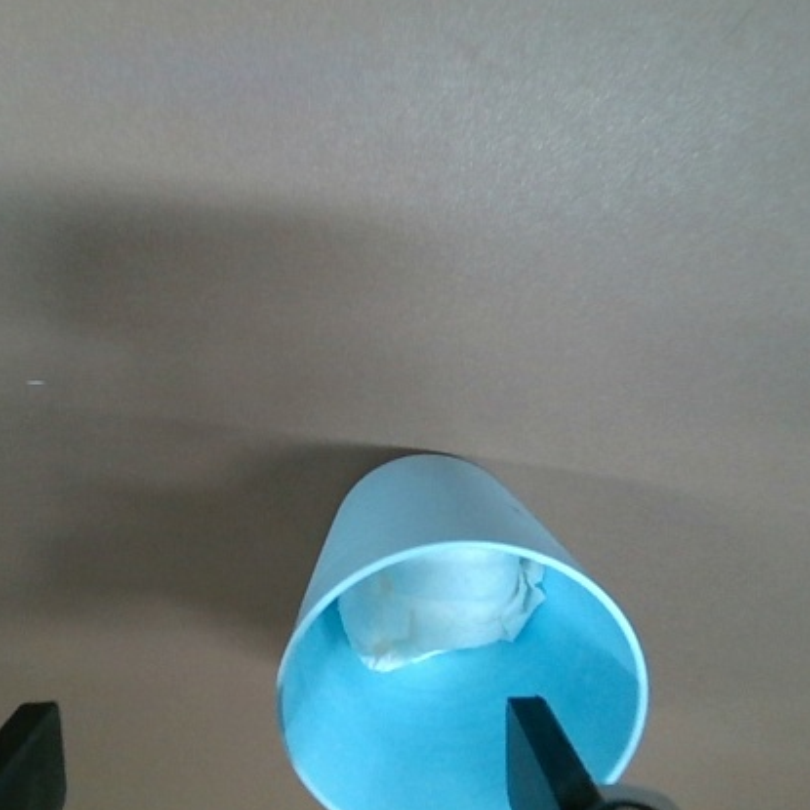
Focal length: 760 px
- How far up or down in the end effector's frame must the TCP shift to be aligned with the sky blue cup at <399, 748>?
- 22 mm down
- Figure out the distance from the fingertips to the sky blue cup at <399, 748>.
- About 42 mm
